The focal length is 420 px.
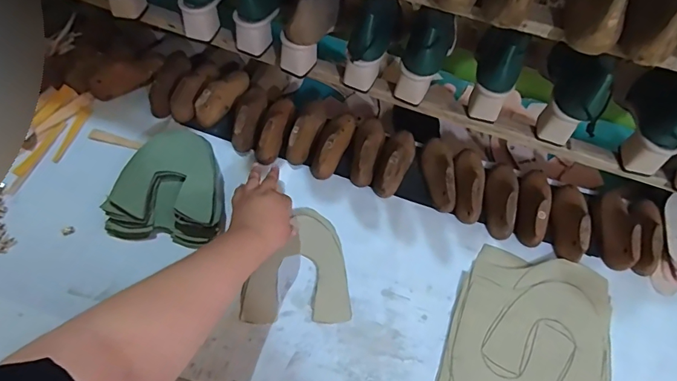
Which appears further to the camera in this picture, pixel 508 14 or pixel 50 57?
pixel 50 57

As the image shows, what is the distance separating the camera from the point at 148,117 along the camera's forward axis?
0.781 m

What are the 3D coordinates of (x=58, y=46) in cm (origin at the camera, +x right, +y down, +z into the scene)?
(-54.7, -28.2, 82.3)

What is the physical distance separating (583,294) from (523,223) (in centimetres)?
13.0

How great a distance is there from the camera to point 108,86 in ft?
2.525

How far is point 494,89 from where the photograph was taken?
0.600m

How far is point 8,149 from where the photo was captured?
85.3cm

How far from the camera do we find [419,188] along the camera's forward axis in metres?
0.709

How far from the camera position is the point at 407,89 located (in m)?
0.651

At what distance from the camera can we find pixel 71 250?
650 mm

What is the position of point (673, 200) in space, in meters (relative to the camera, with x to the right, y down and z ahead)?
(0.557, 0.017, 0.702)

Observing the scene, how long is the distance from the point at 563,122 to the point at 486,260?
0.768 feet

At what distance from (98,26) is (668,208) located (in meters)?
1.175

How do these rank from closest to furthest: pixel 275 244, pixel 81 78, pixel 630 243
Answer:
pixel 275 244 → pixel 630 243 → pixel 81 78

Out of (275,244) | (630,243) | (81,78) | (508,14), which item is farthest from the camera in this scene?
(81,78)

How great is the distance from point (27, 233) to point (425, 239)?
0.628 metres

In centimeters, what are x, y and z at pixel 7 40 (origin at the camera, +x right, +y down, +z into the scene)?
(-56.2, -25.4, 71.6)

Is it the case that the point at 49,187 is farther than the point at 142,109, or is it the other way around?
the point at 142,109

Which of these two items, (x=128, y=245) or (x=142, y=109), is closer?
(x=128, y=245)

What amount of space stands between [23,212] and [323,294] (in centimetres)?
49.8

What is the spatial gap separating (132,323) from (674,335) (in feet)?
2.368

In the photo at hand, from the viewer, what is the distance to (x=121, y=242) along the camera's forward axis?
651 mm

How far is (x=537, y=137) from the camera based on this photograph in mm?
648
